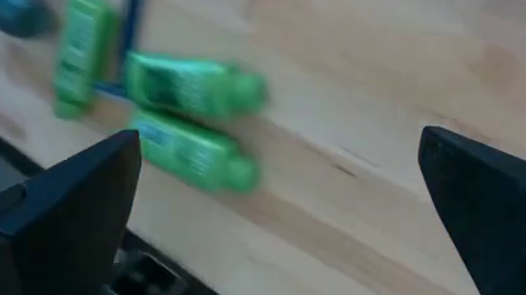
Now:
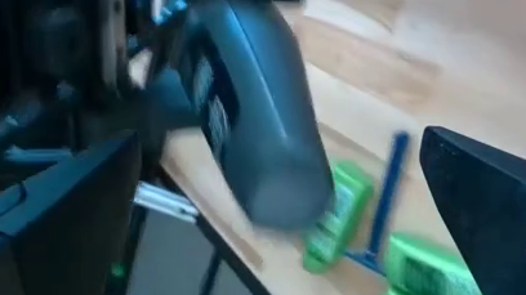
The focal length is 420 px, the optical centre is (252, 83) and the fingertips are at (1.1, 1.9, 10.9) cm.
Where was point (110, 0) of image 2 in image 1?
out of view
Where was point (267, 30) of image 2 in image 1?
out of view
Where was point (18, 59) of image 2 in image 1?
out of view
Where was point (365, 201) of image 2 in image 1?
[109, 28]
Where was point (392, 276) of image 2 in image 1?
[134, 92]
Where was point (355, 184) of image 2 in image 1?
[94, 9]
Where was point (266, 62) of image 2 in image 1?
out of view
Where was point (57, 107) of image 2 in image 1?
out of view
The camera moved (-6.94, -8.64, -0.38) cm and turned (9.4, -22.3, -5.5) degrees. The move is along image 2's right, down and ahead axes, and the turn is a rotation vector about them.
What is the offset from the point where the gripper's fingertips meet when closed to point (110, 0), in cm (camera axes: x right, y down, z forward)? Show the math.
Same point in image 1: out of view, so can't triangulate
Estimated depth ≈ 17.2 cm
Right of the camera = (x - centre x) * depth / focal length = (110 - 252) * 17.2 / 420 = -5.8 cm
Down from the camera = (y - centre y) * depth / focal length = (0 - 83) * 17.2 / 420 = -3.4 cm
From the fingertips = (right, down, depth) - fingertips = (-5.8, -3.4, 17.2) - (1.1, 1.9, 10.9) = (-6.9, -5.3, 6.3) cm
Is that point where the fingertips would close? no
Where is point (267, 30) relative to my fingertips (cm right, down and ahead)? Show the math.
Same point in image 1: out of view, so can't triangulate
Estimated depth ≈ 12.5 cm
Right of the camera = (x - centre x) * depth / focal length = (267 - 252) * 12.5 / 420 = 0.4 cm
Down from the camera = (y - centre y) * depth / focal length = (30 - 83) * 12.5 / 420 = -1.6 cm
From the fingertips = (right, down, depth) - fingertips = (0.4, -1.6, 12.5) - (1.1, 1.9, 10.9) = (-0.7, -3.5, 1.6) cm
Is that point where the fingertips would close? no
